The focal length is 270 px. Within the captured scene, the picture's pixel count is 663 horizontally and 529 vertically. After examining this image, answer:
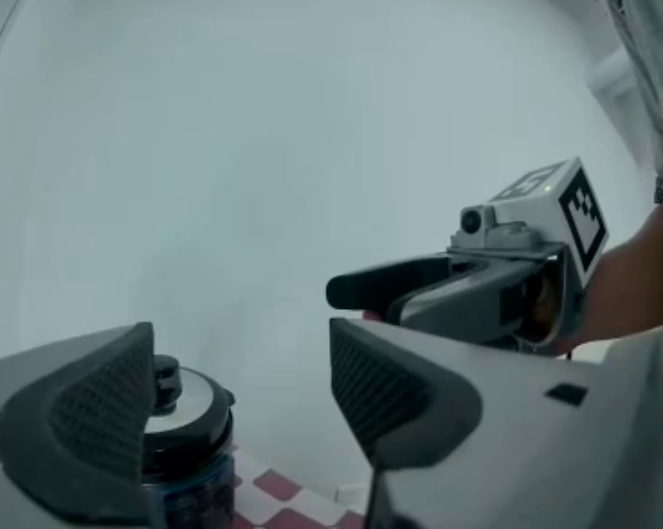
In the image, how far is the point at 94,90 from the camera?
546 millimetres

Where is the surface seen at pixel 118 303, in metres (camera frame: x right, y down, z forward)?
(-0.586, 0.146, 0.631)

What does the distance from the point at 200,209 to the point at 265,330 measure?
383mm

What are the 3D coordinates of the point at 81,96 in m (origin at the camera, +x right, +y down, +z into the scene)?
(-0.820, -0.542, 0.532)

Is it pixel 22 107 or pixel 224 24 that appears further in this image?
pixel 224 24

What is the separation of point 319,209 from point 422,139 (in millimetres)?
436

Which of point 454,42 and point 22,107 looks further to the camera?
point 454,42

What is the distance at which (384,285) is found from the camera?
218mm

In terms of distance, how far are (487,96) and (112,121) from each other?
1.409 meters

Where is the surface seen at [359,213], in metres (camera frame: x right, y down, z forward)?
(0.084, -0.147, 0.808)

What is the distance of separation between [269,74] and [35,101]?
84.6cm

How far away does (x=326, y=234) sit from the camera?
0.783 m

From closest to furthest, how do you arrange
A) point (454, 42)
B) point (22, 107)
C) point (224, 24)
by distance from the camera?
point (22, 107) < point (224, 24) < point (454, 42)

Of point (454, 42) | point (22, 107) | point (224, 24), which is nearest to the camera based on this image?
point (22, 107)

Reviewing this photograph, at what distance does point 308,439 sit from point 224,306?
472mm

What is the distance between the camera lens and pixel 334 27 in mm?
773

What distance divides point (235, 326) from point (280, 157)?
50.0 cm

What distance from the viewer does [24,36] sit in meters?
0.281

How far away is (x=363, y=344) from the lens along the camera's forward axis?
0.285ft

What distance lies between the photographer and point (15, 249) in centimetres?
48.7

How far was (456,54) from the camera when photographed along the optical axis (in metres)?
0.919

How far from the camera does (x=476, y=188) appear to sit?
3.044 feet
